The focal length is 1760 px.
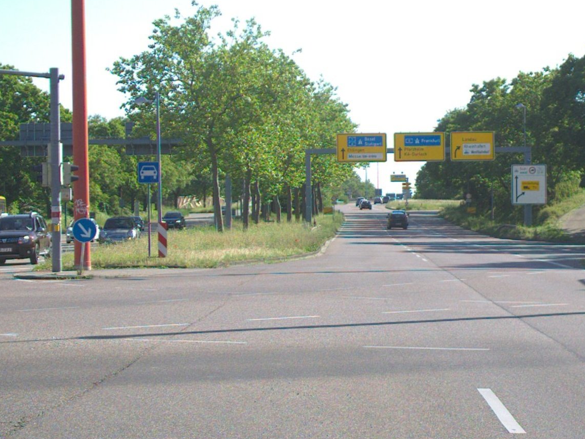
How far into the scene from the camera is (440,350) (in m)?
19.9

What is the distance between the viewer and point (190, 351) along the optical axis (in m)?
19.7

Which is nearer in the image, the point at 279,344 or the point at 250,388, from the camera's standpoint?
the point at 250,388

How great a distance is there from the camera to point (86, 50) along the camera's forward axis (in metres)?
48.1

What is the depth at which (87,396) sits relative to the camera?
49.4ft

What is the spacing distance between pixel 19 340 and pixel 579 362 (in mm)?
6916

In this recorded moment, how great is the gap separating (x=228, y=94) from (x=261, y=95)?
1.49 meters

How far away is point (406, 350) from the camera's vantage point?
1988 centimetres

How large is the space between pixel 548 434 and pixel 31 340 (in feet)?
32.9

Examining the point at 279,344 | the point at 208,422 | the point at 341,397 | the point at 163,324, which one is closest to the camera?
the point at 208,422

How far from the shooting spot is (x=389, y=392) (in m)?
15.4

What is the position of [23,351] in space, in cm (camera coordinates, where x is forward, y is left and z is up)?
(1965, 298, -146)

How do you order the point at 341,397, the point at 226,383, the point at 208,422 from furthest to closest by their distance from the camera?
the point at 226,383 > the point at 341,397 > the point at 208,422

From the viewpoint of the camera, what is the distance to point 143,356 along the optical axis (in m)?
19.0

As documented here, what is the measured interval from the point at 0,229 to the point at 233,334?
34.8 meters

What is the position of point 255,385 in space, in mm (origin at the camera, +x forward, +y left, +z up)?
(15911, 336, -1484)

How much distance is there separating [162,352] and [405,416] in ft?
21.4

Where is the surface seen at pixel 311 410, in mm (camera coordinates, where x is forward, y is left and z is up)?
(13898, -149, -1497)

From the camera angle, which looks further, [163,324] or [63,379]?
[163,324]

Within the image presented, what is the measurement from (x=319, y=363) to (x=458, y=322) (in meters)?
7.02

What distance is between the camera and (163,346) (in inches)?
805

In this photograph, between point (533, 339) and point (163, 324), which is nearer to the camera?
point (533, 339)

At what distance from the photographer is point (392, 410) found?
1396 centimetres
